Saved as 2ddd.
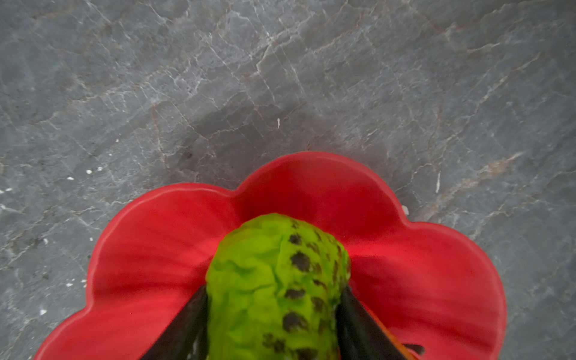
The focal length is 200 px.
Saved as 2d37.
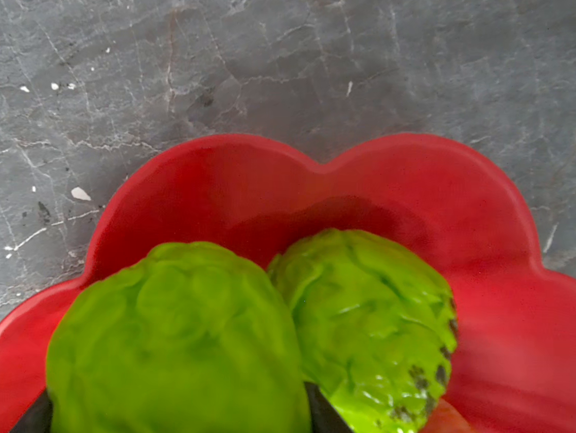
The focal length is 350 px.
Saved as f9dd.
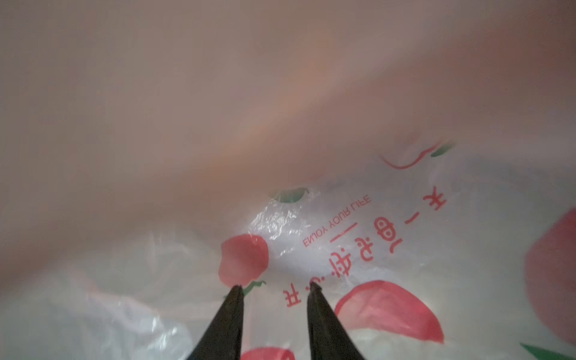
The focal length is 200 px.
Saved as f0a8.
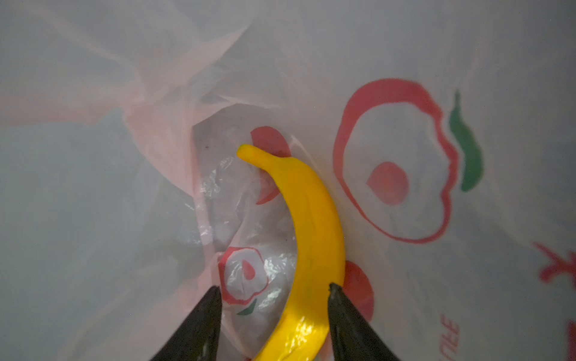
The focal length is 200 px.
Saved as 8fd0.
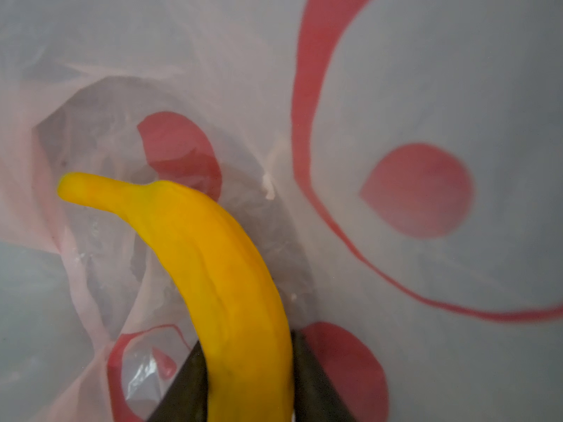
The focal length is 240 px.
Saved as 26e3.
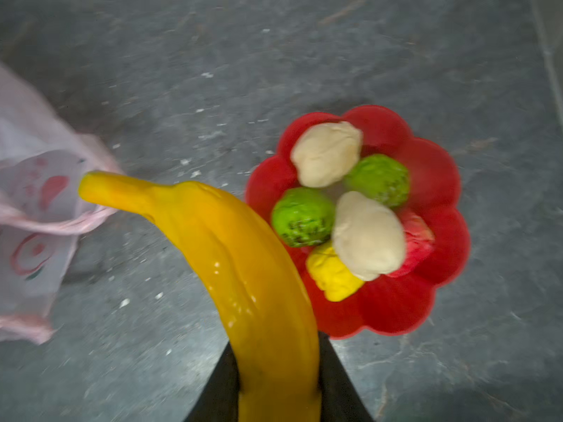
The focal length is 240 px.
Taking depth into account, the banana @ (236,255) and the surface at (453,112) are 38.2 cm apart.
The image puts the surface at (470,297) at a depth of 30.3 cm.
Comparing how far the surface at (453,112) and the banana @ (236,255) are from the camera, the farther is the surface at (453,112).
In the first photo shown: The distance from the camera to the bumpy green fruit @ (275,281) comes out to 7.1 cm.
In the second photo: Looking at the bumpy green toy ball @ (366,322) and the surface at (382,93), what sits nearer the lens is the bumpy green toy ball @ (366,322).
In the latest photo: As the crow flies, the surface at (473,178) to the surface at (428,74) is 15.0 cm.
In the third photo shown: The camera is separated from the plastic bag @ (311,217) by 18.0 cm.
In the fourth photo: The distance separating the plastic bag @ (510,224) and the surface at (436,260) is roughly 3.7 cm.
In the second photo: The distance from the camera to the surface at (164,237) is 12.1 cm.
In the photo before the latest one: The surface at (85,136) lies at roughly 10.0 cm from the camera.
